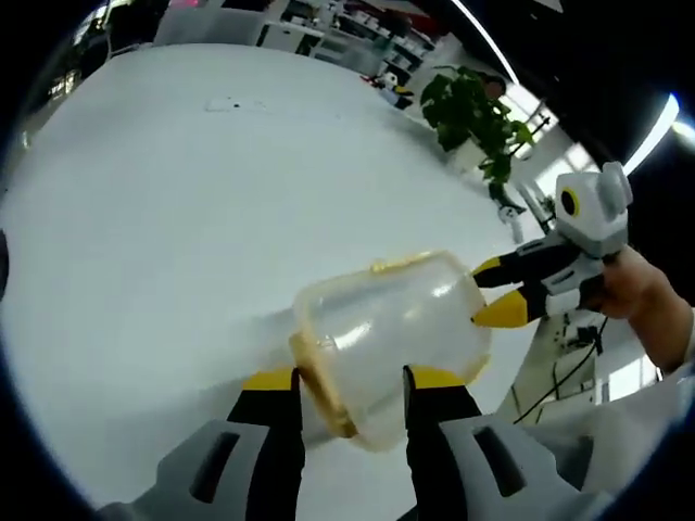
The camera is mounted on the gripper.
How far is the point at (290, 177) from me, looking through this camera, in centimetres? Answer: 25.8 centimetres
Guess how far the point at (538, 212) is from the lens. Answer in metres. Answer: 2.299 metres
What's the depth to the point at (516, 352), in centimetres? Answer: 33.5 centimetres
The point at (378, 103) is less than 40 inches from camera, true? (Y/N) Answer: Y
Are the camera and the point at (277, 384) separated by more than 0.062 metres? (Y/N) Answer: Y
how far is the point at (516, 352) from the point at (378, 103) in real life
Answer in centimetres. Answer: 76.8 centimetres
